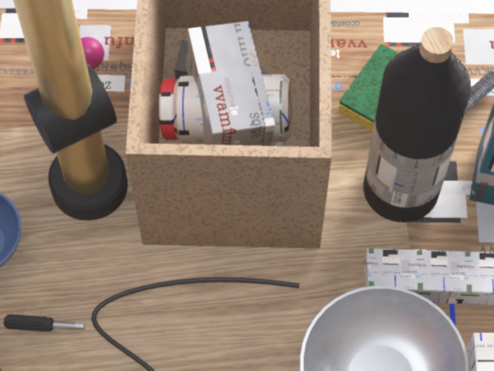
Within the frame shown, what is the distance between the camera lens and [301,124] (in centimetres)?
149.7

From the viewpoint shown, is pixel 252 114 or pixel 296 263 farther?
pixel 296 263

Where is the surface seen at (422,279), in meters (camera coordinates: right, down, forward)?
(0.190, 0.101, 1.373)

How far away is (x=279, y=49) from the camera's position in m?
1.543

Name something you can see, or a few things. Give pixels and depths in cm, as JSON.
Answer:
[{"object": "screwdriver", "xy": [38, 323], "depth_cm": 137.3}]

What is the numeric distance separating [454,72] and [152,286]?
41.9cm

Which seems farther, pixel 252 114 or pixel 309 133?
pixel 309 133

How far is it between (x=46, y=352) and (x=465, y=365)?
1.466 ft

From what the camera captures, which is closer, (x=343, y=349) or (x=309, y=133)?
(x=343, y=349)

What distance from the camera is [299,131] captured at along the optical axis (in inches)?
58.79

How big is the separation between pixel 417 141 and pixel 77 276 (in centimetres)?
41.3

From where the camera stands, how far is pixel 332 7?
249.8 centimetres

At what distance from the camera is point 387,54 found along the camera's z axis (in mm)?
1509

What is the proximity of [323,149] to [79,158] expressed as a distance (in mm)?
274

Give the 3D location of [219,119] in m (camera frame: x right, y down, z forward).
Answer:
(-0.028, -0.067, 1.294)

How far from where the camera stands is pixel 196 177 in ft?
4.190

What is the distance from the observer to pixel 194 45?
52.55 inches

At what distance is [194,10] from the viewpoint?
1521 mm
